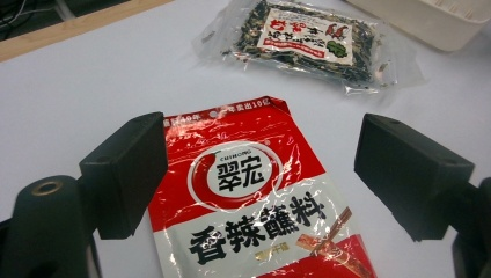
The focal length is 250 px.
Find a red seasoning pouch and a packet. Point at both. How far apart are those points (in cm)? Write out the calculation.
Red seasoning pouch: at (251, 219), depth ≈ 20.1 cm
Packet: at (316, 42), depth ≈ 32.2 cm
Gap in the image plane ≈ 20.8 cm
Depth gap = 32.2 − 20.1 = 12.1 cm
Distance = √(gap in the image plane² + depth gap²) = √(20.8² + 12.1²) = 24.1 cm
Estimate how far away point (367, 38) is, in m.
0.343
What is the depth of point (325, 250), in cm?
18.5
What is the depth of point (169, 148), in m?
0.228
